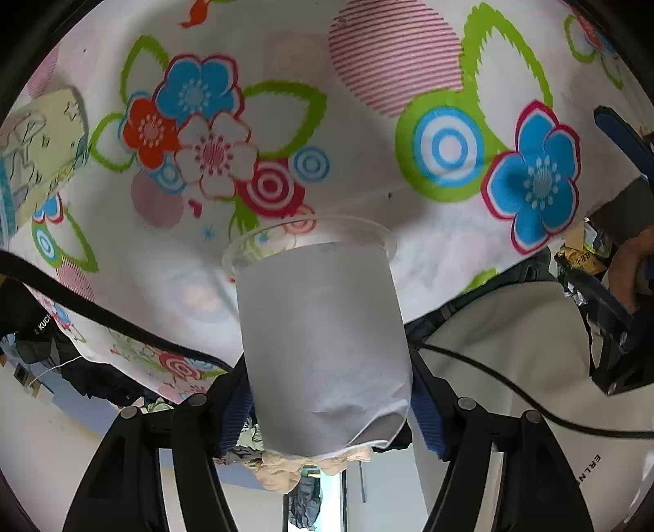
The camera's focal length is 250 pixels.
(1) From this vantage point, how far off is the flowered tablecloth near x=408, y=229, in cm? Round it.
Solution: around 12 cm
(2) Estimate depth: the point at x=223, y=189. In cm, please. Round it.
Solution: around 10 cm
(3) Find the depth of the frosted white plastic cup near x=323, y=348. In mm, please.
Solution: around 74 mm
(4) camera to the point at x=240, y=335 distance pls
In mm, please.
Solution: around 174 mm
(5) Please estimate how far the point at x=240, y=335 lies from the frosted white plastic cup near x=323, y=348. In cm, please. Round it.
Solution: around 12 cm
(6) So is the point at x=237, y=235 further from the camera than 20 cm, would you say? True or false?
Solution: false
